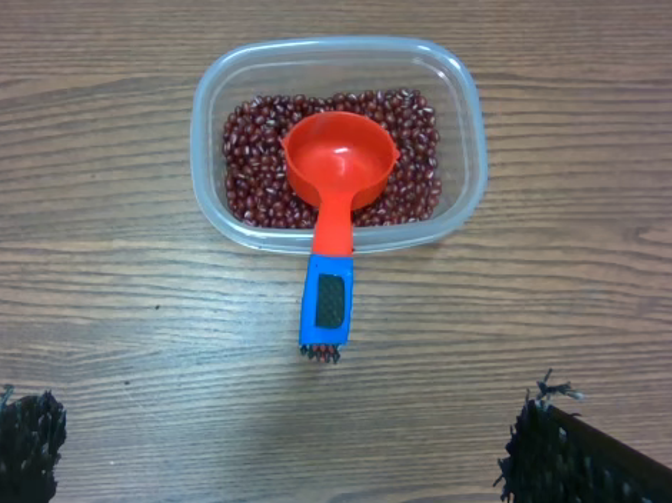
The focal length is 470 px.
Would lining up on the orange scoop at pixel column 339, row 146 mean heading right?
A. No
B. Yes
B. Yes

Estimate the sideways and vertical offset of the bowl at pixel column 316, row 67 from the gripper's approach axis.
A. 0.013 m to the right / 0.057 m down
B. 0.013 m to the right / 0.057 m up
B. 0.013 m to the right / 0.057 m up

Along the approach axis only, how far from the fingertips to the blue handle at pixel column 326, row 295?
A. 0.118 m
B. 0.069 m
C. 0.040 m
A. 0.118 m

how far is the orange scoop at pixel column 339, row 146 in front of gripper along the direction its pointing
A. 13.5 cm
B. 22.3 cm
B. 22.3 cm

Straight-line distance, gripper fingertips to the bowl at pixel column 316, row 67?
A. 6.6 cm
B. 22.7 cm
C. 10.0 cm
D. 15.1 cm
B. 22.7 cm

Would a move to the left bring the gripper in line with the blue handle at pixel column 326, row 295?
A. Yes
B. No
B. No

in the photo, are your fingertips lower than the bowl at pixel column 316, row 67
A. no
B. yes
B. yes

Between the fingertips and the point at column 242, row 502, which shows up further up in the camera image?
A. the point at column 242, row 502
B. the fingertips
B. the fingertips

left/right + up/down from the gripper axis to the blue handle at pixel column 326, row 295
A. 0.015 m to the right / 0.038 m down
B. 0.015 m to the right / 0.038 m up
A. 0.015 m to the right / 0.038 m down

